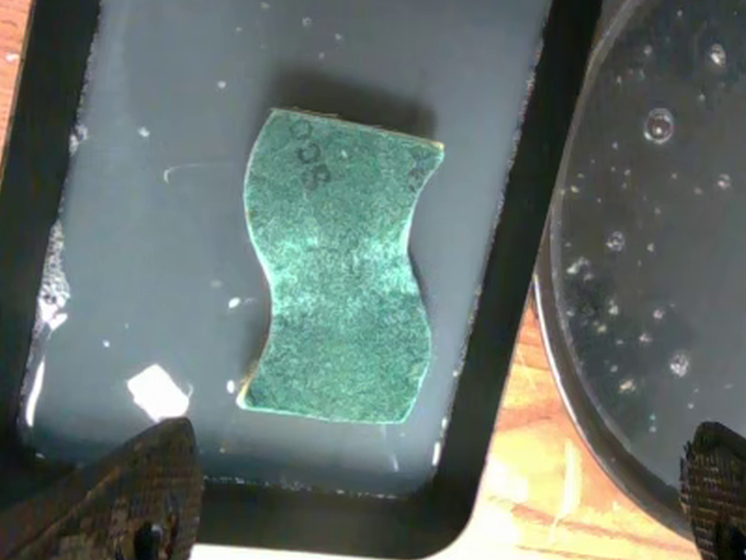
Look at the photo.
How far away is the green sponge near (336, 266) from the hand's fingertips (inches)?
Something like 5.7 in.

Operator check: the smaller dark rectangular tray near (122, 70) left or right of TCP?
The answer is left.

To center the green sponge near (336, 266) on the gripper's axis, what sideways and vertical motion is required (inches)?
You'd move 1.6 in left and 1.5 in down.

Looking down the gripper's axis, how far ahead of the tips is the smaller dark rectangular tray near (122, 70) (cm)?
15.8 cm in the pointing direction.

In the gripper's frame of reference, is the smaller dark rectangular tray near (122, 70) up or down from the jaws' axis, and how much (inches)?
It's 1.2 in up in the gripper's frame.

